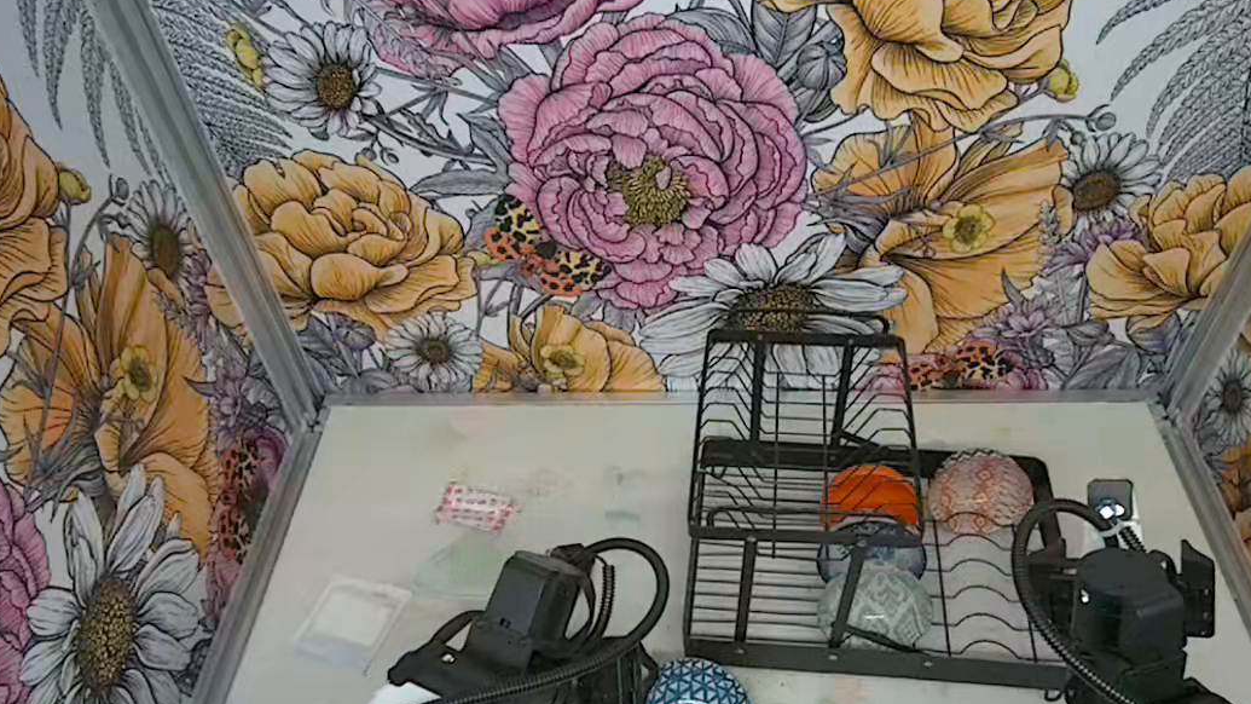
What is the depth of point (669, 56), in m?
0.93
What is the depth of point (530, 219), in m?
1.07
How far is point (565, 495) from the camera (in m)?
1.14
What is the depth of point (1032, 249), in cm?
110.2
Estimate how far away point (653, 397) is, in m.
1.27
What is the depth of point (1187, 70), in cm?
94.5
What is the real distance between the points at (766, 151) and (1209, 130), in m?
0.48
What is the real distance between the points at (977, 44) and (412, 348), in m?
0.77
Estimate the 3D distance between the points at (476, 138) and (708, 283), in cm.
31.5
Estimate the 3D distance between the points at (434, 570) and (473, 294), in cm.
35.0
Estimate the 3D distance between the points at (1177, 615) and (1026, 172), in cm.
60.9
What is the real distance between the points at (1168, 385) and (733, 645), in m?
0.76
